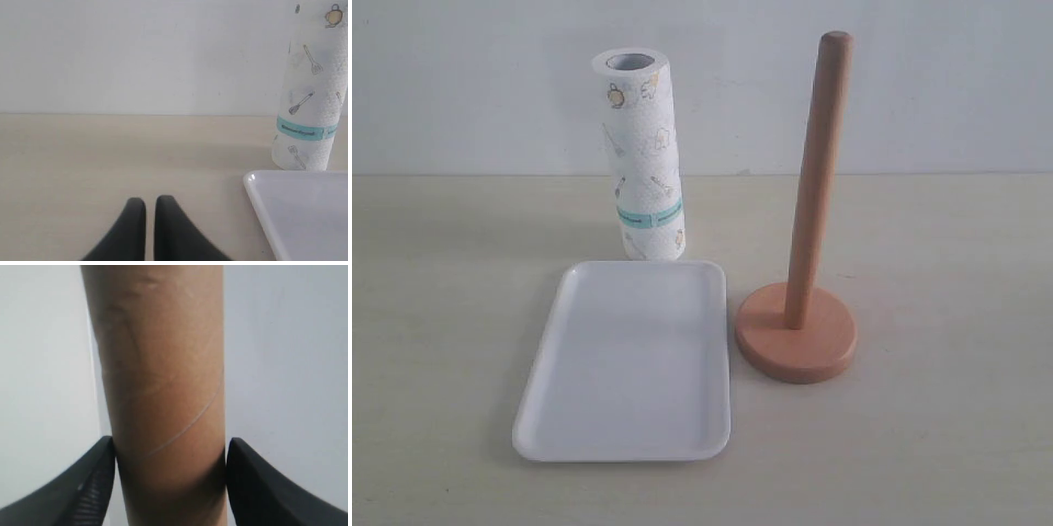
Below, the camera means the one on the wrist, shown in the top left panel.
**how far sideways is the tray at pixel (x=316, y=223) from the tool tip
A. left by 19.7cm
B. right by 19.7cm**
B. right by 19.7cm

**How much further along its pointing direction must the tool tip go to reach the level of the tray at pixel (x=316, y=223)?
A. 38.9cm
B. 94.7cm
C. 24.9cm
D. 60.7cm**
C. 24.9cm

